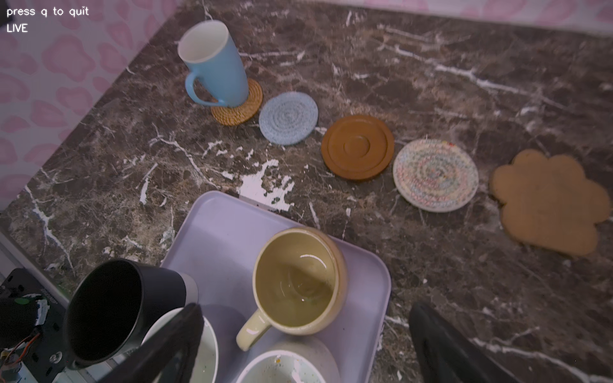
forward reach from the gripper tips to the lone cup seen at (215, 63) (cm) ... 30.7
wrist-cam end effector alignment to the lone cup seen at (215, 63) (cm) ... 12.8 to the left and 10.3 up
